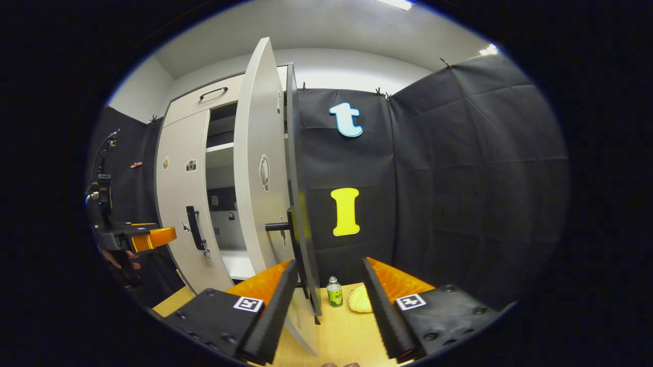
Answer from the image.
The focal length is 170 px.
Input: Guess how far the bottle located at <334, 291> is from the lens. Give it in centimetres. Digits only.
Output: 48.8
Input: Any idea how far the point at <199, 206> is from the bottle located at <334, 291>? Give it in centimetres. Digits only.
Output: 54.6
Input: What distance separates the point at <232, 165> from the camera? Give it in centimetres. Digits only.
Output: 62.1
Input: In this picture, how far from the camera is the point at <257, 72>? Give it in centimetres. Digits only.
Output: 14.0
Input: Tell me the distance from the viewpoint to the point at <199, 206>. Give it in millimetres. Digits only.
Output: 335
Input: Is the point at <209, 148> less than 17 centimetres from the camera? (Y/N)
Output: N
